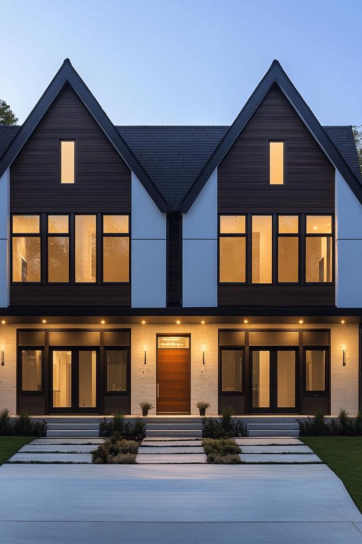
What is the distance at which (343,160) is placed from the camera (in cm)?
2484

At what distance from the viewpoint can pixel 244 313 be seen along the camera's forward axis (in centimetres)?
2428

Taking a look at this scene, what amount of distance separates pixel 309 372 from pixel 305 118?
8050 millimetres

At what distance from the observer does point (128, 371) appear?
25.1m

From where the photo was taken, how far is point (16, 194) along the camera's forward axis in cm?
2493

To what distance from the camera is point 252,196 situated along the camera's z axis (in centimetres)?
2506

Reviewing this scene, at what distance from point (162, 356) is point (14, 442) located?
657 cm

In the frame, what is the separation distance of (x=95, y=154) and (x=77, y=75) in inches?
101

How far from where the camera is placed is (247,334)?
2515 centimetres

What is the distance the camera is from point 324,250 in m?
25.2

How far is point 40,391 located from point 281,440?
809 cm

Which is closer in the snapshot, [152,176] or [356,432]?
[356,432]

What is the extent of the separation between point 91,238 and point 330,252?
25.0ft

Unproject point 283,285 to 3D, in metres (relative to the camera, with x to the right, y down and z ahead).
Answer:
(3.23, 0.41, 24.90)

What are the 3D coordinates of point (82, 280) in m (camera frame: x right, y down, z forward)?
(-3.11, 0.26, 24.83)

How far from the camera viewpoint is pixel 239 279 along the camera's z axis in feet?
81.6

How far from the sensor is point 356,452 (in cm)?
1832

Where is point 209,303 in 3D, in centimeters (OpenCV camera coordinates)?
(90, 100, 2467)

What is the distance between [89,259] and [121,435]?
6058mm
